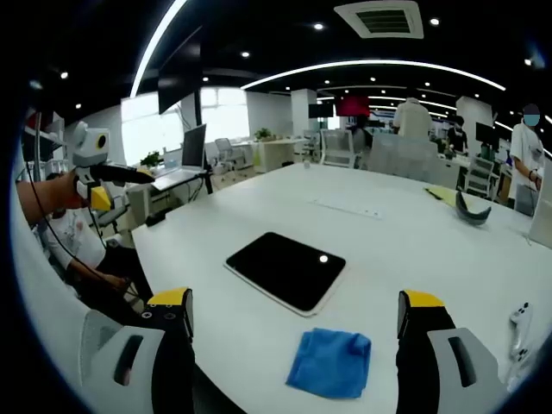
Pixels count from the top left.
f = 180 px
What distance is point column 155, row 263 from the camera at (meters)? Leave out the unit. 0.383
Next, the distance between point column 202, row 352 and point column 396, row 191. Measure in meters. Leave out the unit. 0.882
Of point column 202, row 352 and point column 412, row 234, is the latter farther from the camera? yes
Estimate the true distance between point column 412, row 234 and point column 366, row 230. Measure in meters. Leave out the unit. 0.143
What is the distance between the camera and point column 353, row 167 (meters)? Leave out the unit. 2.235
